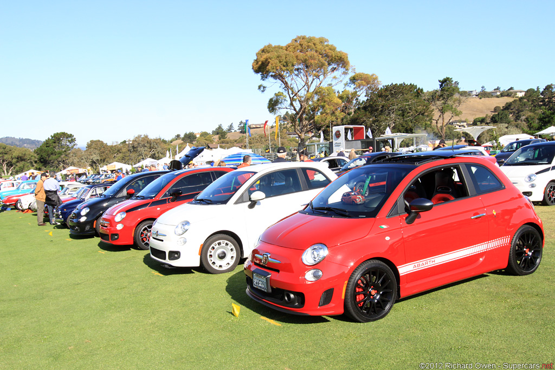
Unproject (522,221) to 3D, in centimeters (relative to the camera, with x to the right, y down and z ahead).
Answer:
(309, 46, 498)

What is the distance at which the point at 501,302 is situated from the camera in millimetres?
4359

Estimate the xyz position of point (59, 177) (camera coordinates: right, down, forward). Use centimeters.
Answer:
(-2295, -80, 4175)

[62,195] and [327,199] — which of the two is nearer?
[327,199]

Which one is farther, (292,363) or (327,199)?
(327,199)

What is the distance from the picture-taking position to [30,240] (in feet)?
38.7

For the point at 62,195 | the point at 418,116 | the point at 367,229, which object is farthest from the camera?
the point at 418,116

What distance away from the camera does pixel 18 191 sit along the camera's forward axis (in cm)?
2447

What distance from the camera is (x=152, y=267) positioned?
7.36m

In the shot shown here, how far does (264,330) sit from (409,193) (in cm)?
221

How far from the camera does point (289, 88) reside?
46219 mm

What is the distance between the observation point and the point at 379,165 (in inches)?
201

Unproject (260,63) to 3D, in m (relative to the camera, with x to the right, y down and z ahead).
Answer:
(-1.94, -13.83, 45.09)

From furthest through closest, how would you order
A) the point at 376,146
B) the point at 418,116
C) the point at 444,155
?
the point at 418,116 → the point at 376,146 → the point at 444,155

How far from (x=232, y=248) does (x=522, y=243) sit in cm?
415

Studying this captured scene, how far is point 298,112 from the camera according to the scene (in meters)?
47.1

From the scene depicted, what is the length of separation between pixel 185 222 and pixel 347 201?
2863 mm

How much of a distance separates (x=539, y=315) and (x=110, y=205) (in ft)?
32.9

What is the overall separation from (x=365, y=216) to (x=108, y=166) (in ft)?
193

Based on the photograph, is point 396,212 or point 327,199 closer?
point 396,212

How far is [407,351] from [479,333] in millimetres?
778

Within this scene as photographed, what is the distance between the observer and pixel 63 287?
6520mm

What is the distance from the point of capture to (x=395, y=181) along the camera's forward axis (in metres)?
4.56
